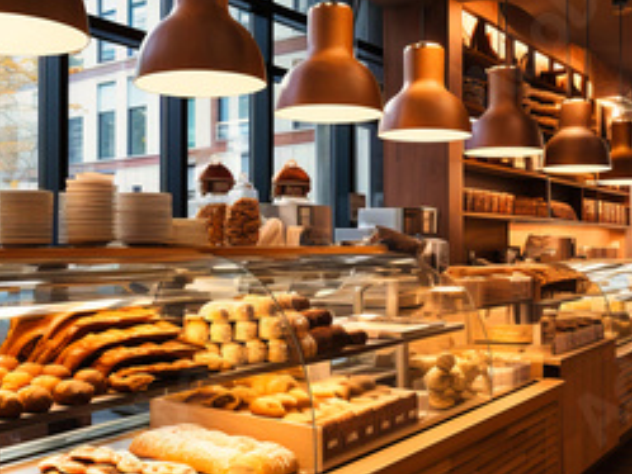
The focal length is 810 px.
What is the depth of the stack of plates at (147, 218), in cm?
239.5
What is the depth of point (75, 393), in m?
2.02
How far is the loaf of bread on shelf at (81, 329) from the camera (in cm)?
229.3
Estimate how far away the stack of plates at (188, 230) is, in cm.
259.8
